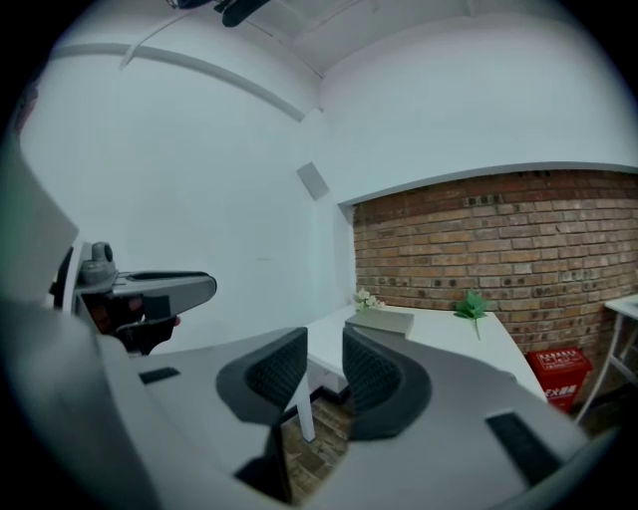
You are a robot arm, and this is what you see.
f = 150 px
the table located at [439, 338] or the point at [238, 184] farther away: point at [238, 184]
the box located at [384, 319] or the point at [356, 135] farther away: point at [356, 135]
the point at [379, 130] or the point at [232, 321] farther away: point at [379, 130]
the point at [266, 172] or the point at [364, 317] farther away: point at [266, 172]
